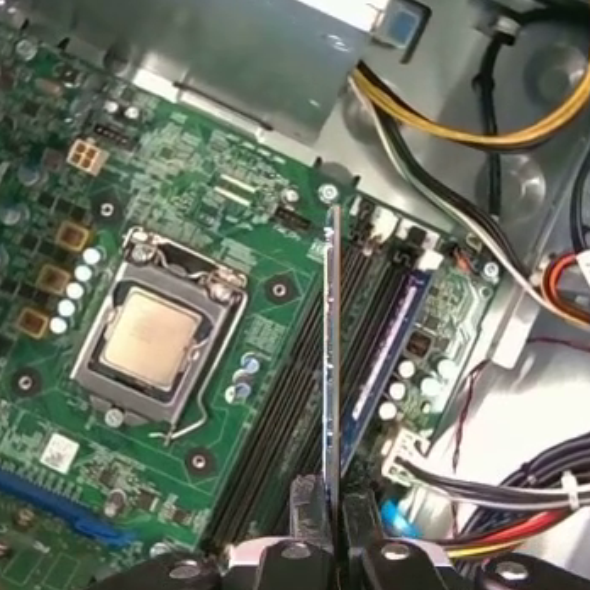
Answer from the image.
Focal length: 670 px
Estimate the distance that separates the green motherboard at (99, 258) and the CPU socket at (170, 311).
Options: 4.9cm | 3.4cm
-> 3.4cm
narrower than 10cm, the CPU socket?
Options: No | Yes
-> Yes
